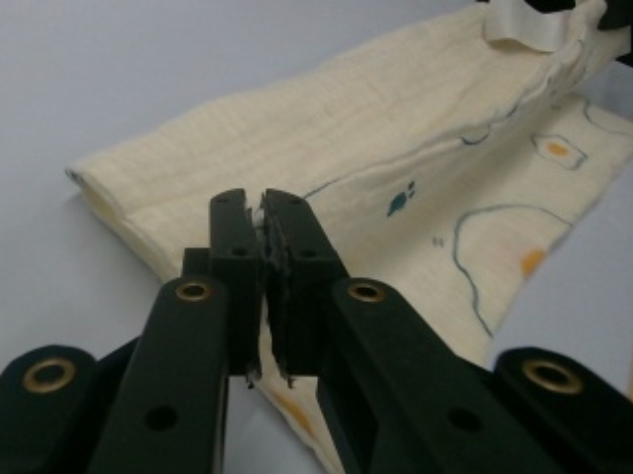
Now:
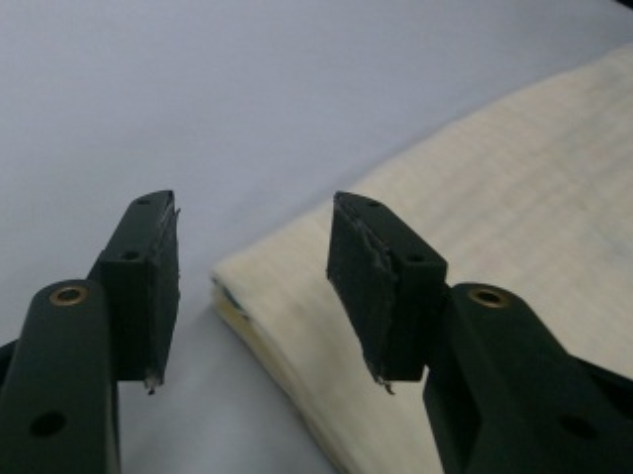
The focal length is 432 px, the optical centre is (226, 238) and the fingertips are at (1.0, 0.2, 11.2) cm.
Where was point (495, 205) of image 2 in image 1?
[317, 113]
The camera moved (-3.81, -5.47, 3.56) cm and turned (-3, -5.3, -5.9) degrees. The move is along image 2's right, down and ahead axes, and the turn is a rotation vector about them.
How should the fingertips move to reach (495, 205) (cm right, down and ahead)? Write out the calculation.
Same point in image 1: (317, 113)
Lens distortion: small
Corrected for the turn = (317, 113) rotated by (3, 5.3, 5.9) degrees = (376, 97)
Parallax in x = 376 − 495 = -119 px
Pixels from centre = 376 − 226 = 150 px
Depth = (focal length × move right − pixels from centre × move ahead) ÷ parallax = (432 × (-3.81) − 150 × 3.56) ÷ (-119) = (-1645.92 − 534) ÷ (-119) = -2179.92 ÷ (-119) = 18.3 cm
Right of the camera = (x − centre x) × depth ÷ focal length = (495 − 226) × 18.3 ÷ 432 = 11.4 cm
Down from the camera = (y − centre y) × depth ÷ focal length = (205 − 238) × 18.3 ÷ 432 = -1.4 cm
From the fingertips = (right, down, depth) − fingertips = (11.4, -1.4, 18.3) − (1.0, 0.2, 11.2) = (10.4, -1.6, 7.1) cm
Between the fingers? no
